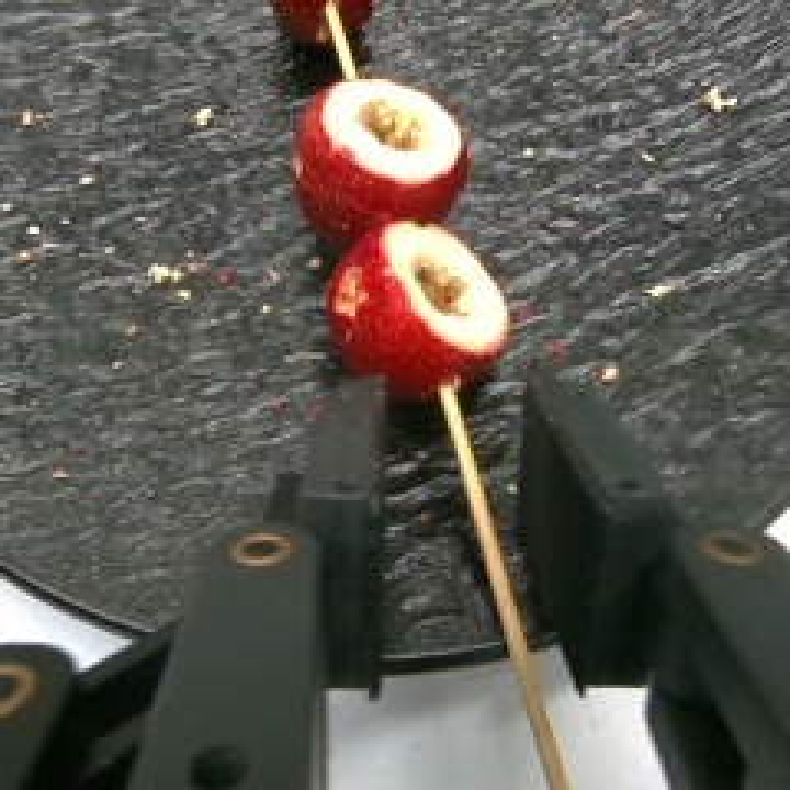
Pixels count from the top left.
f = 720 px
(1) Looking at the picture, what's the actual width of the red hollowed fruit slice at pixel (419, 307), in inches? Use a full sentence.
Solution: A gripper closing on the red hollowed fruit slice at pixel (419, 307) needs an opening of about 0.9 inches.
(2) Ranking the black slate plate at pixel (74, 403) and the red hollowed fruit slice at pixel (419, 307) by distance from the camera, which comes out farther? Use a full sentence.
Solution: Between the black slate plate at pixel (74, 403) and the red hollowed fruit slice at pixel (419, 307), the object deeper in the scene is the black slate plate.
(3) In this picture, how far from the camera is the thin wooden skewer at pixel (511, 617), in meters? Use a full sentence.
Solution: In this image, the depth of the thin wooden skewer at pixel (511, 617) is roughly 0.096 meters.
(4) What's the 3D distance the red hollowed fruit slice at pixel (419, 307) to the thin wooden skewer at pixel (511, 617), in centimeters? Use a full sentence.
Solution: A string stretched from the red hollowed fruit slice at pixel (419, 307) to the thin wooden skewer at pixel (511, 617) would measure 4.3 centimeters.
